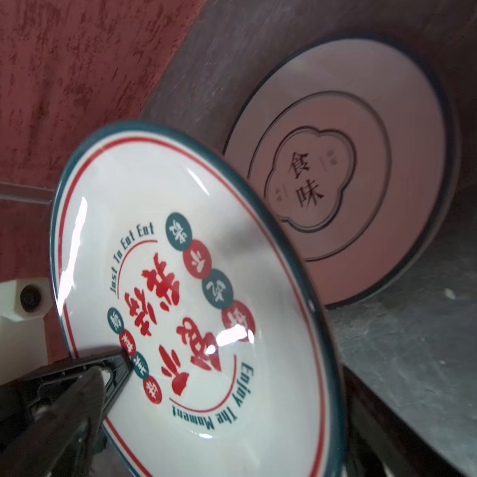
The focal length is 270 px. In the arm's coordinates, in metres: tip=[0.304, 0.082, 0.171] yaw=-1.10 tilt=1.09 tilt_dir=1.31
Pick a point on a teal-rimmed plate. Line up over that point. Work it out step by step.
Teal-rimmed plate: at (340, 173)
Going straight down, the gripper lands at: (261, 371)
Error right in the image ~ -0.016 m, ignoring height (the point only appears right of the landing spot because of the viewpoint)
Error up in the image ~ 0.108 m
Image right, in the arm's axes = (cos(yaw), sin(yaw)) = (cos(-1.10), sin(-1.10)) = (0.454, -0.891)
Image up, in the arm's axes = (-sin(yaw), cos(yaw)) = (0.891, 0.454)
Move = error right * image right + error up * image up = -0.016 * (0.454, -0.891) + 0.108 * (0.891, 0.454) = (0.089, 0.063) m
Target = tip + move = (0.304, 0.082) + (0.089, 0.063) = (0.393, 0.145) m
Length of the move = sqrt(0.089**2 + 0.063**2) = 0.109 m
Lined up before moving (within 0.02 m)? 0.109 >= 0.02, so no
